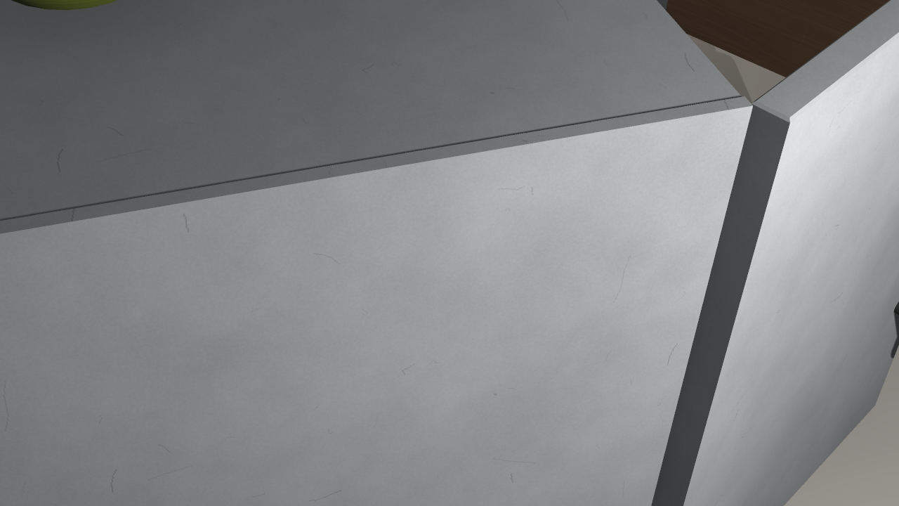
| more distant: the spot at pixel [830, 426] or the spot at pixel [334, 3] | spot at pixel [830, 426] |
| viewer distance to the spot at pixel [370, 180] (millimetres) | 388 |
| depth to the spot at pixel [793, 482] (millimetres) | 680 |
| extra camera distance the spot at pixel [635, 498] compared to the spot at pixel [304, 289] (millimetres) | 136 |
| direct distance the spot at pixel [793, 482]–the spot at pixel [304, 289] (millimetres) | 361 |
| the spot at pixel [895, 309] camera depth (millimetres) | 664 |
